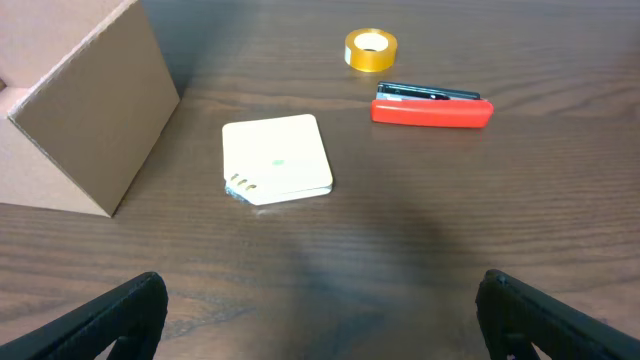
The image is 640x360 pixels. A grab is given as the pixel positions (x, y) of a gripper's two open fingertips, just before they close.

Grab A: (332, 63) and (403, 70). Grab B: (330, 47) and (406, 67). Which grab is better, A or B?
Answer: B

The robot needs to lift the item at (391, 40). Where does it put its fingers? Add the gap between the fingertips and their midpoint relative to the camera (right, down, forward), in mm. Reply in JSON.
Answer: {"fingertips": [[335, 51], [404, 57]], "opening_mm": 75, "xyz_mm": [57, -136, 353]}

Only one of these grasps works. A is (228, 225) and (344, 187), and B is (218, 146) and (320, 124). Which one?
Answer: B

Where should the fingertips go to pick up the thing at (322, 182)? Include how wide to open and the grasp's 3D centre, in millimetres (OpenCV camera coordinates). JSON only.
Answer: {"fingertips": [[220, 167], [329, 151]], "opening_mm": 90, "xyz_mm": [-34, -16, 266]}

